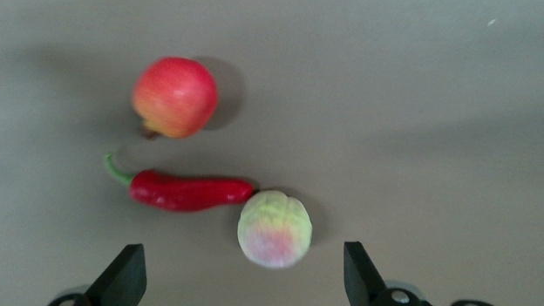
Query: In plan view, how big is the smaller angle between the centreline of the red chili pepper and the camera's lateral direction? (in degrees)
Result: 7°.
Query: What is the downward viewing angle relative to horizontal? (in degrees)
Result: 71°.
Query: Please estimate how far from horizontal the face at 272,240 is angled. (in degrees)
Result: 9°.
